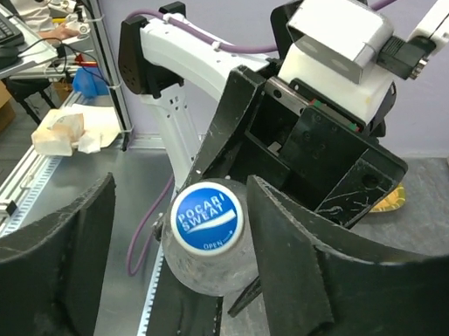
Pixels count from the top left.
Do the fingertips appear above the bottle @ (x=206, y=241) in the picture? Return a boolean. True.
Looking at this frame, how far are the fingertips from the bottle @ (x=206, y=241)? The Euclidean distance from the gripper fingertips to the bottle @ (x=206, y=241) is 1 inch.
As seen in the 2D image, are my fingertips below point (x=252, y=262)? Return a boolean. False.
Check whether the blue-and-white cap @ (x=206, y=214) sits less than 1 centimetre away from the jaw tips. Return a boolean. false
